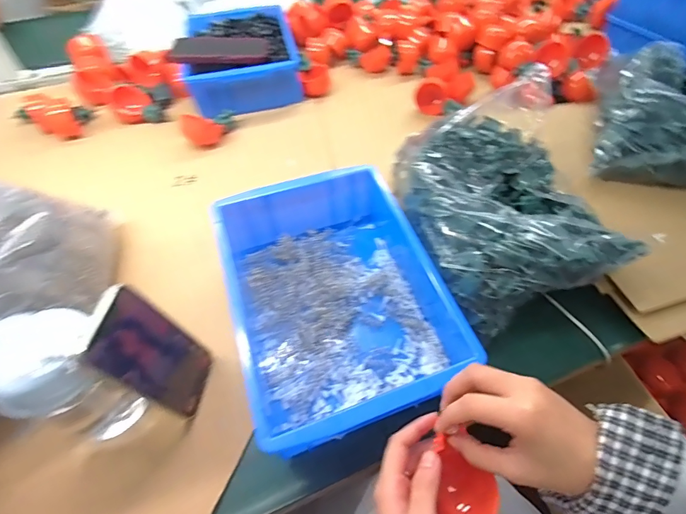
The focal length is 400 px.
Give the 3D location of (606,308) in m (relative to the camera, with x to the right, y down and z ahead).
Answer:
(0.319, 0.062, 0.452)

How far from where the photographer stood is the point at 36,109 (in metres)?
0.744

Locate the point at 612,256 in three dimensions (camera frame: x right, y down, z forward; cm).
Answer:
(30.3, -0.1, 42.0)

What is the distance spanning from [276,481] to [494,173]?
416mm

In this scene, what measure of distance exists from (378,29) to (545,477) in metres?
0.904

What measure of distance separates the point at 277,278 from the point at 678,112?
60.5cm

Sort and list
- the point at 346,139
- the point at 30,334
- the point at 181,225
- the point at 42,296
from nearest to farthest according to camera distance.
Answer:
the point at 30,334
the point at 42,296
the point at 181,225
the point at 346,139

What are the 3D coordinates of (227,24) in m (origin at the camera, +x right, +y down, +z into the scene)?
(-0.243, -0.502, 0.897)

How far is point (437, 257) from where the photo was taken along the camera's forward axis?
1.448ft

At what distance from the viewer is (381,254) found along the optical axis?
0.522m

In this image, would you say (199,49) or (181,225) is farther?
(199,49)

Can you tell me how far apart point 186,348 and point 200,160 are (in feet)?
1.255

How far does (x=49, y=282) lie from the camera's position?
42.1 centimetres

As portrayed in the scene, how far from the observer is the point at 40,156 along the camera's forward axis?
73.2 centimetres

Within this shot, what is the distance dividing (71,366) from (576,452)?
1.213 ft

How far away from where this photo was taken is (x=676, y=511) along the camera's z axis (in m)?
0.264

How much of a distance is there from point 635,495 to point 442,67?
0.764 m

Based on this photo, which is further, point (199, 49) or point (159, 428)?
point (199, 49)

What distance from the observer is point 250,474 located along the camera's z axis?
1.273 ft

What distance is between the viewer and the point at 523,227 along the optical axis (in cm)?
42.1

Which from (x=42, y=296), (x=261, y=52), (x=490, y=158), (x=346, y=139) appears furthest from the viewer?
(x=261, y=52)

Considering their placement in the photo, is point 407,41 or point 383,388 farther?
point 407,41

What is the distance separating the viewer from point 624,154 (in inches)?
21.34
